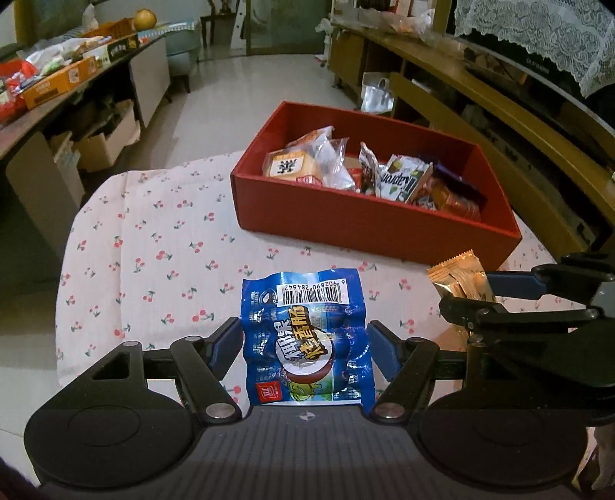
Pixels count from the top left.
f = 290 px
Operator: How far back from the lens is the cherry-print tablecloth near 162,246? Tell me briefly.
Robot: About 271 mm.
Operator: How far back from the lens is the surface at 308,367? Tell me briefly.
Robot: About 137 mm.
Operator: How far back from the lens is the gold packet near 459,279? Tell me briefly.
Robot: About 178 mm.
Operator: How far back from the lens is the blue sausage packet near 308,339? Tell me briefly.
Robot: About 142 mm.
